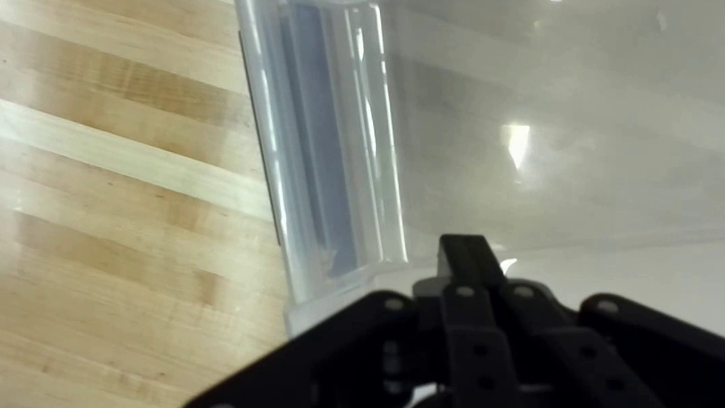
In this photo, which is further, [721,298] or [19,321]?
[19,321]

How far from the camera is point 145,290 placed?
383mm

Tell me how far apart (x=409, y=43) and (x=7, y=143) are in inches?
11.54

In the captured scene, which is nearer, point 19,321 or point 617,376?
point 617,376

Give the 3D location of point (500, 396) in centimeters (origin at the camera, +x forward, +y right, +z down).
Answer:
(8.2, 2.3, 3.2)

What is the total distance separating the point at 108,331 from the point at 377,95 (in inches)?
10.99

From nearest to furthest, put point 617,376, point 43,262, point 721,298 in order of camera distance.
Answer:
point 617,376 < point 721,298 < point 43,262

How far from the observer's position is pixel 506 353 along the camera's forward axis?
9.4cm

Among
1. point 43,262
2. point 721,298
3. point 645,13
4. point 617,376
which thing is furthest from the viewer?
point 43,262

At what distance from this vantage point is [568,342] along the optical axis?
97mm

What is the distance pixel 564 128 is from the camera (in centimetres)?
31.5

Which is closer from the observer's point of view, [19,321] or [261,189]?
[261,189]

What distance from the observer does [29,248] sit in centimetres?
38.7

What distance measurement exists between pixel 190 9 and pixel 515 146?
0.225 meters

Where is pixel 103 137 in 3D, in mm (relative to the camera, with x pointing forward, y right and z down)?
(355, -180, -46)

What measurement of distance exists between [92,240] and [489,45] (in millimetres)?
313

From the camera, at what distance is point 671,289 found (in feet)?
1.096

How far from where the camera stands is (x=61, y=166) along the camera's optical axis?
0.365 m

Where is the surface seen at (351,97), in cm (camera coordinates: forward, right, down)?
(32.5, -0.7, -6.9)

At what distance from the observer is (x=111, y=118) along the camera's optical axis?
0.350 metres

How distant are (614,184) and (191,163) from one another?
11.19 inches

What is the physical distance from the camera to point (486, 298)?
12.3cm

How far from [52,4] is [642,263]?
1.400 feet
